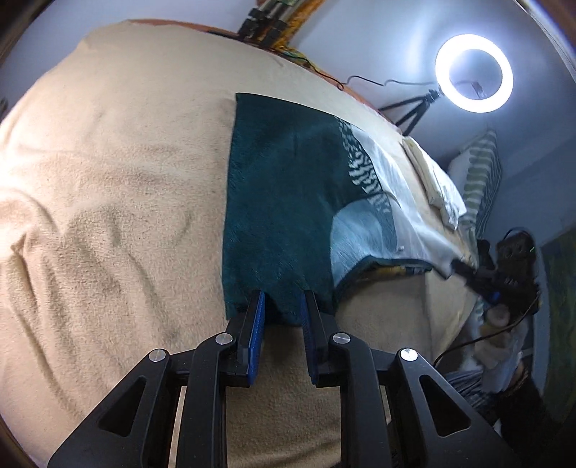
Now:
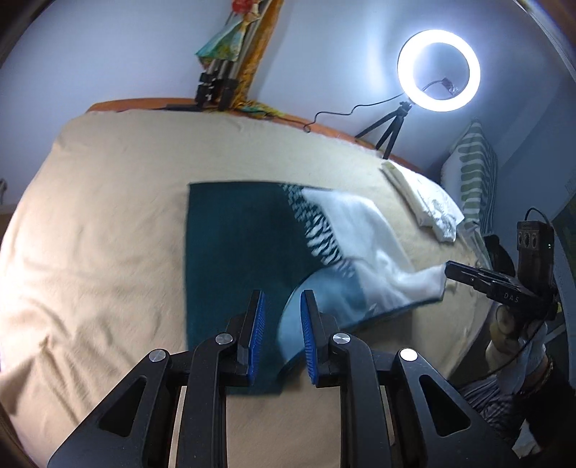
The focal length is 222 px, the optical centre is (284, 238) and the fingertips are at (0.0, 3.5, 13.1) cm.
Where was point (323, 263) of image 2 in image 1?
[364, 191]
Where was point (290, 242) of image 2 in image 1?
[335, 167]
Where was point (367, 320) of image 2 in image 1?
[395, 260]
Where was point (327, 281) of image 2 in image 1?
[364, 212]
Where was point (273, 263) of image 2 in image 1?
[319, 184]
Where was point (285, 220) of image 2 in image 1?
[333, 145]
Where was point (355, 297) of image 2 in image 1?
[387, 233]
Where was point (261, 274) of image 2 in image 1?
[307, 190]
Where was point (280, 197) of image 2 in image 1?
[331, 123]
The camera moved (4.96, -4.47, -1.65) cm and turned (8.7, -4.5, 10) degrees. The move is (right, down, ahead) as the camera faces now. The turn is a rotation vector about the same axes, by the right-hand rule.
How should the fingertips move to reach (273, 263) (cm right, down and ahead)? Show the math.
Match in image 1: (319, 184)
Lens distortion: small
Without the rotation = (319, 184) rotated by (-8.7, 4.5, -10) degrees = (329, 211)
Shift in x = 329 - 273 = 56 px
Pixels from centre = 329 - 284 = 45 px
Depth = (focal length * move right - pixels from centre * move ahead) / shift = (222 * 4.96 - 45 * (-1.65)) / 56 = (1101.12 - (-74.25)) / 56 = 1175.37 / 56 = 21.0 cm
Right of the camera = (x - centre x) * depth / focal length = (273 - 284) * 21.0 / 222 = -1.0 cm
Down from the camera = (y - centre y) * depth / focal length = (263 - 238) * 21.0 / 222 = 2.4 cm
Offset = (right, down, depth) - fingertips = (-1.0, 2.4, 21.0) - (0.0, 3.5, 13.1) = (-1.0, -1.1, 7.9) cm
Would the fingertips close on that exact spot? no
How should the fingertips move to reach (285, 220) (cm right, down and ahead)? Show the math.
Match in image 1: (333, 145)
Lens distortion: small
Without the rotation = (333, 145) rotated by (-8.7, 4.5, -10) degrees = (335, 173)
Shift in x = 335 - 285 = 50 px
Pixels from centre = 335 - 284 = 51 px
Depth = (focal length * move right - pixels from centre * move ahead) / shift = (222 * 4.96 - 51 * (-1.65)) / 50 = (1101.12 - (-84.15)) / 50 = 1185.27 / 50 = 23.7 cm
Right of the camera = (x - centre x) * depth / focal length = (285 - 284) * 23.7 / 222 = 0.1 cm
Down from the camera = (y - centre y) * depth / focal length = (220 - 238) * 23.7 / 222 = -1.9 cm
Offset = (right, down, depth) - fingertips = (0.1, -1.9, 23.7) - (0.0, 3.5, 13.1) = (0.1, -5.4, 10.6) cm
Would the fingertips close on that exact spot? no
